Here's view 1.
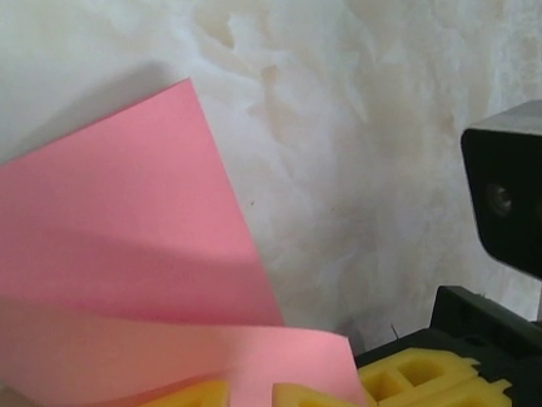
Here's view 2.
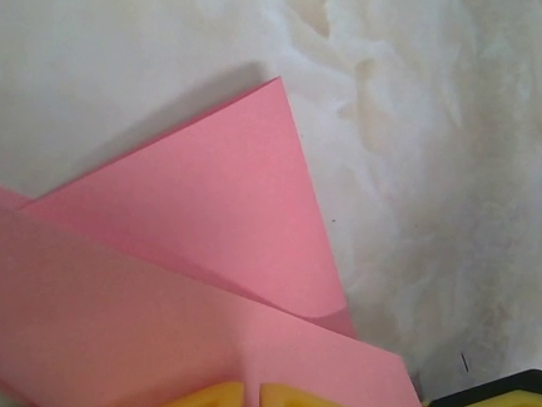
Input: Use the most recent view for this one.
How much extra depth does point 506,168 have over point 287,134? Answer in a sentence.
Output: The gap is 9 centimeters.
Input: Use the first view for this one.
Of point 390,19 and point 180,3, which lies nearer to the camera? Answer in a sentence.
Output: Point 180,3 is closest.
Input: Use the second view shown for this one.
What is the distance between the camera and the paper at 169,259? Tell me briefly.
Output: Looks like 8 centimeters.
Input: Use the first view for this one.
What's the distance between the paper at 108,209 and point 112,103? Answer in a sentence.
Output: That's roughly 2 centimeters.
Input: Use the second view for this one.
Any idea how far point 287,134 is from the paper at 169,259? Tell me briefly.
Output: 4 centimeters or so.
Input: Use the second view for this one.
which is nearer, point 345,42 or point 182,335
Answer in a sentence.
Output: Point 182,335 is closer to the camera.
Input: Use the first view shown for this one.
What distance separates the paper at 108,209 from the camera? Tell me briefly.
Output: Looks like 10 centimeters.
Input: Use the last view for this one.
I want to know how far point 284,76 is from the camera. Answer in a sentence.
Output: It's 10 centimeters away.
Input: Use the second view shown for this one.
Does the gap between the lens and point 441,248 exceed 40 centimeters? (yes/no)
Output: no
